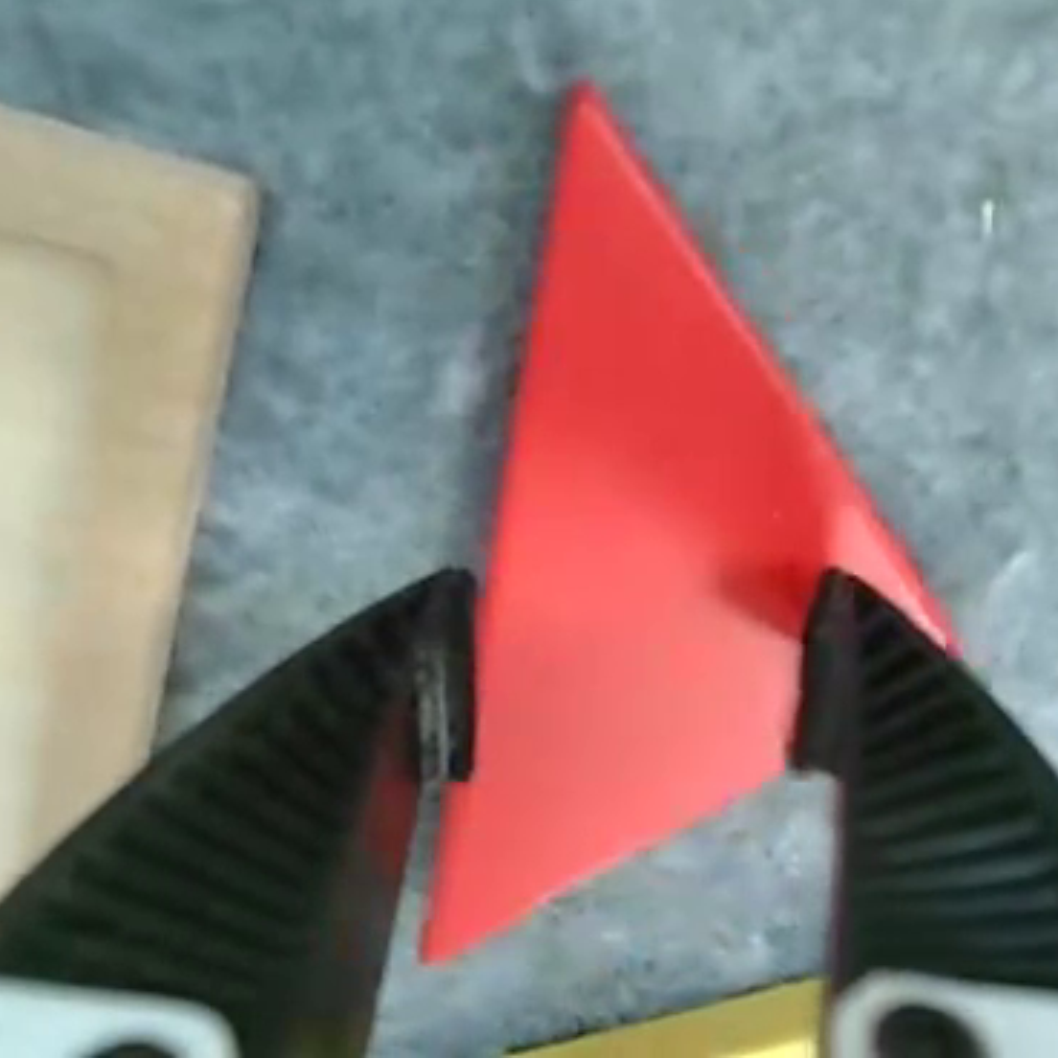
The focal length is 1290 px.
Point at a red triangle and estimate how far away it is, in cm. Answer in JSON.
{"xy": [648, 541], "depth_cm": 12.6}
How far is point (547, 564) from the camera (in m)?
0.13
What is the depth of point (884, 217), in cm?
12.4
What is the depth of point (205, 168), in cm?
12.0
